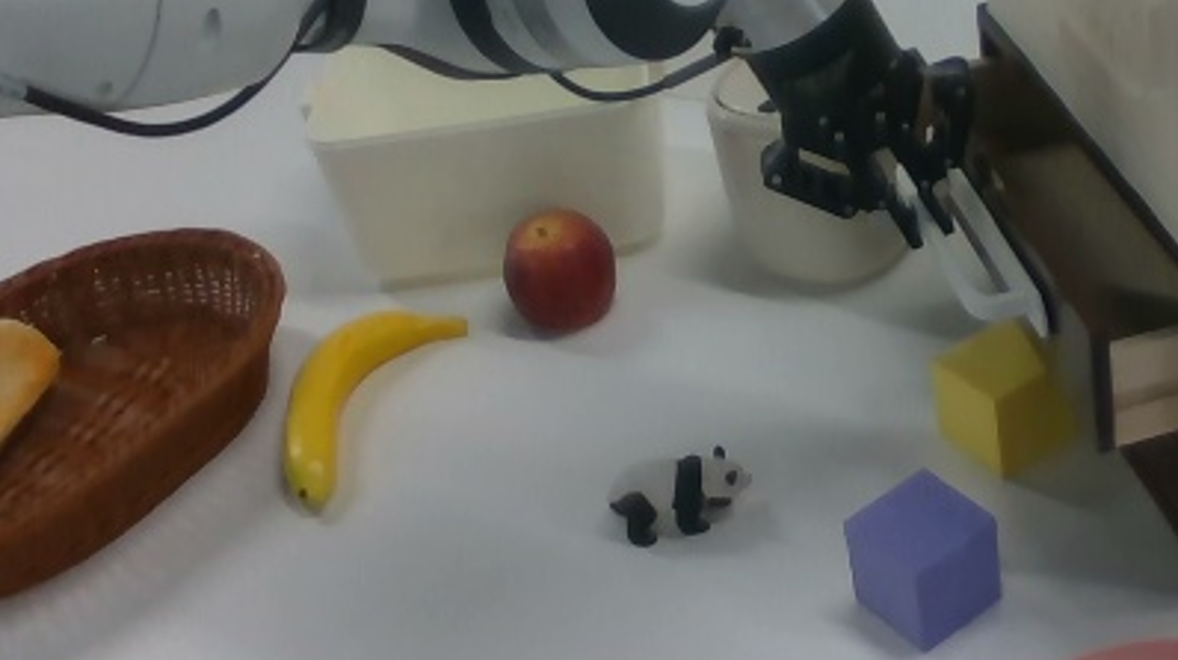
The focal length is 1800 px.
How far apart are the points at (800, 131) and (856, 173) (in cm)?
4.1
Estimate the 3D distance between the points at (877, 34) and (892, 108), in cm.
5.1
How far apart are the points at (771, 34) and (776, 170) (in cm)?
11.3
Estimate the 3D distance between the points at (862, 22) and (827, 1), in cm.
3.5
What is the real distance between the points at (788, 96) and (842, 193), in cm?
9.2
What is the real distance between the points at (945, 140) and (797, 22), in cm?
13.5
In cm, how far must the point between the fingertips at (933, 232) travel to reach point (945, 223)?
1.8
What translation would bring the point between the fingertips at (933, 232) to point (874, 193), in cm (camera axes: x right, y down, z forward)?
-3.5, -2.2, -3.7
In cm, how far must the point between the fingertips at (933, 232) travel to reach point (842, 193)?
6.8
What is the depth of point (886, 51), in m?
0.948
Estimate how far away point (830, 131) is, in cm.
97.7
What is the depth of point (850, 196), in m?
1.016
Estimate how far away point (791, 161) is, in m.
1.000
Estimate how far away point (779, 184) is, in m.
0.999
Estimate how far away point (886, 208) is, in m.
1.019
